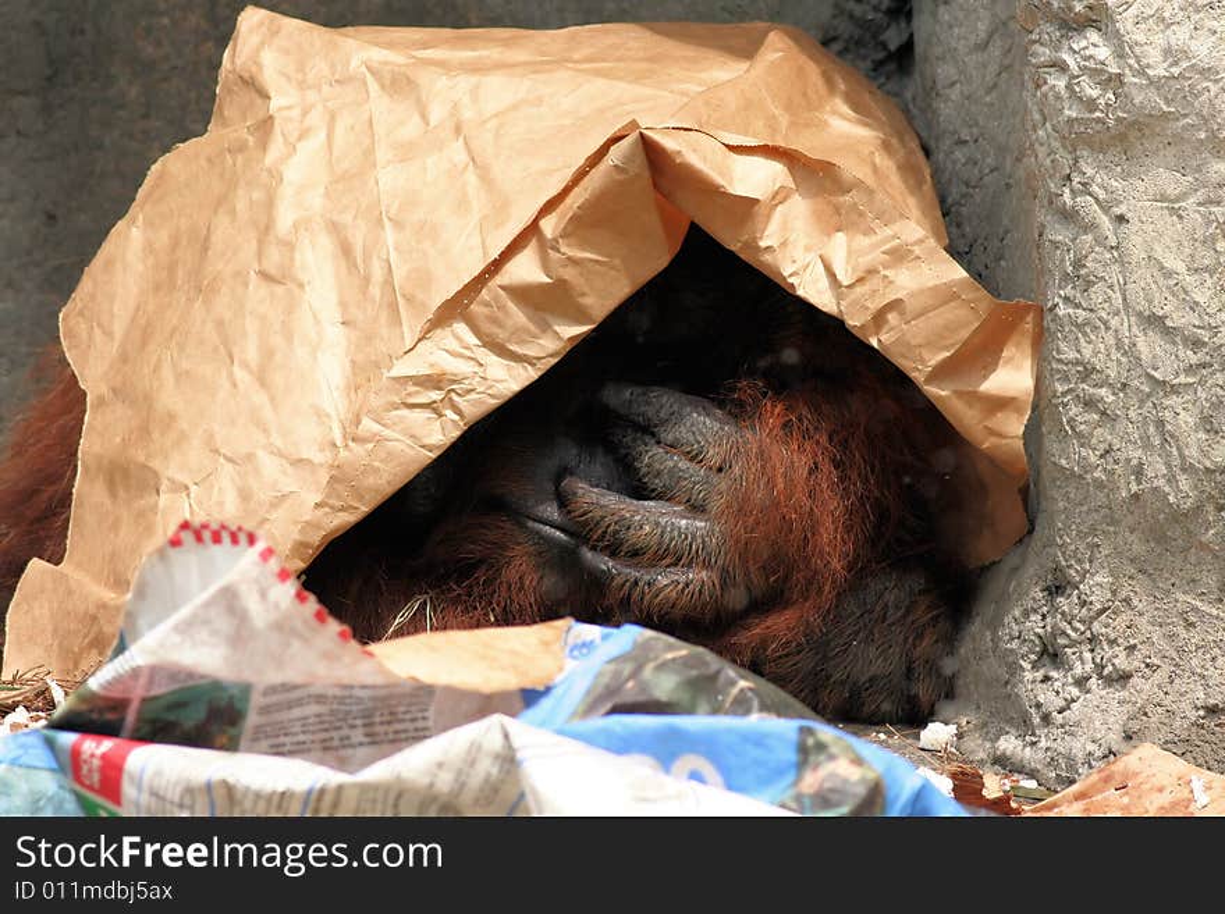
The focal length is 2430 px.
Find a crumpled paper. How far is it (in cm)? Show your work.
Pixel: (471, 273)
Edge pixels: (74, 363), (923, 162)
Size in pixels = sqrt((923 - 74)**2 + (363 - 162)**2) = 872 px
Actual size ~ 58.0 cm
Distance = focal length * actual size / size in pixels = 2430 * 58.0 / 872 = 161.6 cm
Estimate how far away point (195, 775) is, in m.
1.197
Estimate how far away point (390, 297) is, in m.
1.582
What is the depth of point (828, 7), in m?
2.109
